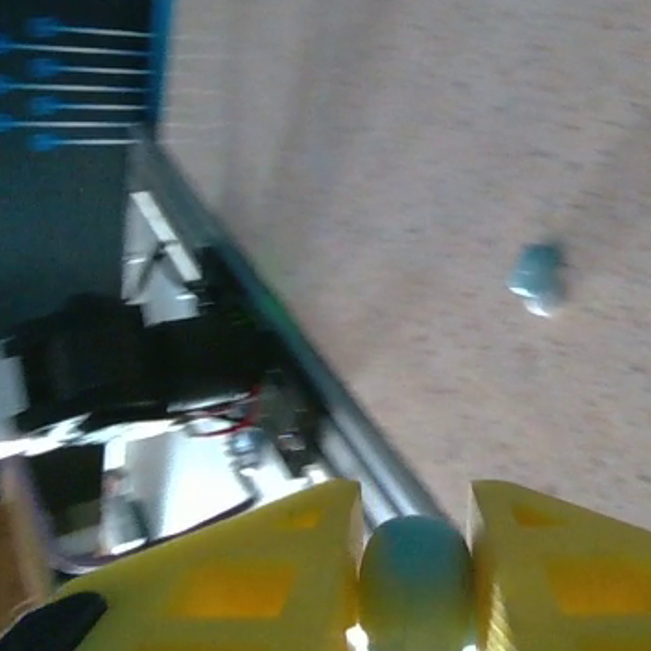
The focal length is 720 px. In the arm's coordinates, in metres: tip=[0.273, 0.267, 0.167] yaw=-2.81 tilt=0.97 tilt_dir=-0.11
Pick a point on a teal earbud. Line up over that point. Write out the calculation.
Teal earbud: pixel (415, 591)
Going straight down, the gripper lands at: (415, 515)
Error right in the picture ≈ 0.008 m
Error up in the picture ≈ -0.005 m
Picture right, in the arm's axes = (cos(yaw), sin(yaw)) = (cos(-2.81), sin(-2.81)) = (-0.946, -0.326)
Picture up, in the arm's axes = (-sin(yaw), cos(yaw)) = (0.326, -0.946)
Move = error right × picture right + error up × picture up = 0.008 × (-0.946, -0.326) + (-0.005) × (0.326, -0.946) = (-0.009, 0.002) m
Target = tip + move = (0.273, 0.267) + (-0.009, 0.002) = (0.264, 0.269) m
Distance to move = √((-0.009)² + 0.002²) = 0.009 m
Lined up already (within 0.02 m)? 0.009 < 0.02, so yes
